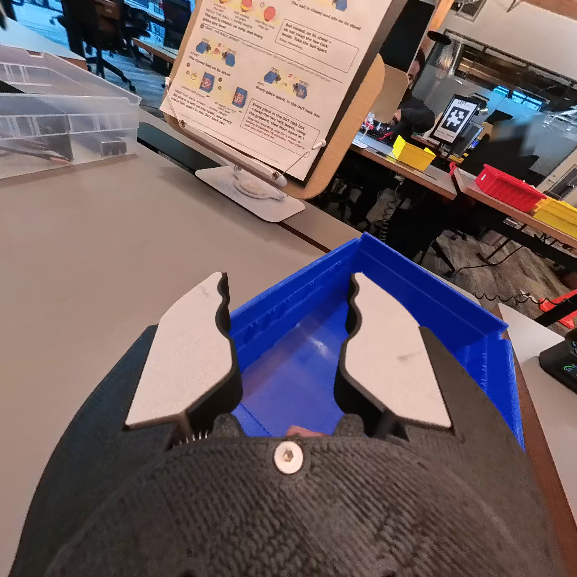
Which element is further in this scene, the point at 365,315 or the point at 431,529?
the point at 365,315

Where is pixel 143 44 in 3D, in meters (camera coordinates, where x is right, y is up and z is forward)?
(-1.025, 1.722, 1.711)

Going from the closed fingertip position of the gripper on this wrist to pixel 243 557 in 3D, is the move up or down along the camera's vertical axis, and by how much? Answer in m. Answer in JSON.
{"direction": "down", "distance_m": 0.050}

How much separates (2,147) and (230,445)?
0.496 m

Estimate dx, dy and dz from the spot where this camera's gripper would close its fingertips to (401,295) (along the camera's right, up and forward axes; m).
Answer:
(0.165, -0.018, 0.208)

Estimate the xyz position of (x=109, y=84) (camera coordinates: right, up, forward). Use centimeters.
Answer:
(-33.3, 37.9, 45.0)

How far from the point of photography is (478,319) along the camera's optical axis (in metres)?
0.308

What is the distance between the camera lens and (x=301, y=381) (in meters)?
0.264

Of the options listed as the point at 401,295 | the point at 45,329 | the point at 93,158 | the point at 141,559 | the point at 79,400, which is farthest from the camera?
the point at 93,158

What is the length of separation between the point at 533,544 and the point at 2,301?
1.180 feet

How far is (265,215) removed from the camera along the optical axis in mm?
500

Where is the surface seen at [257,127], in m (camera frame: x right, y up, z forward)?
(-0.050, 0.265, 0.398)

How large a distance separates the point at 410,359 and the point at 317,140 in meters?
0.404

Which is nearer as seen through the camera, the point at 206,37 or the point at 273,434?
the point at 273,434

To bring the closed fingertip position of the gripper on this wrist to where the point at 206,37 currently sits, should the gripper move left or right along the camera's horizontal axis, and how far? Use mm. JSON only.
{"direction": "left", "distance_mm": 135}

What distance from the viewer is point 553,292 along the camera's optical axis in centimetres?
294.5

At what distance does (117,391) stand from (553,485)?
1.436 feet

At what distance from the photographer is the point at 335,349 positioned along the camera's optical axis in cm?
31.0

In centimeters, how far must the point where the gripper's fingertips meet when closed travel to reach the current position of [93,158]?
50.6

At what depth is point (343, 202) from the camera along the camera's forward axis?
89.17 inches

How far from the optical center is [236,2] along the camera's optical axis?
0.384m

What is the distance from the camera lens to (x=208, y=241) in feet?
1.264

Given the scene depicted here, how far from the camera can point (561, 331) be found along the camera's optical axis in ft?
7.391

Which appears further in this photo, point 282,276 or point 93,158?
point 93,158

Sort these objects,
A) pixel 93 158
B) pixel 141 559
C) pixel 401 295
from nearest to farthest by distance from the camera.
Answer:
pixel 141 559, pixel 401 295, pixel 93 158

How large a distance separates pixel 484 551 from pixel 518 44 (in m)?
7.771

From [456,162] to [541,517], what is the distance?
139.46 inches
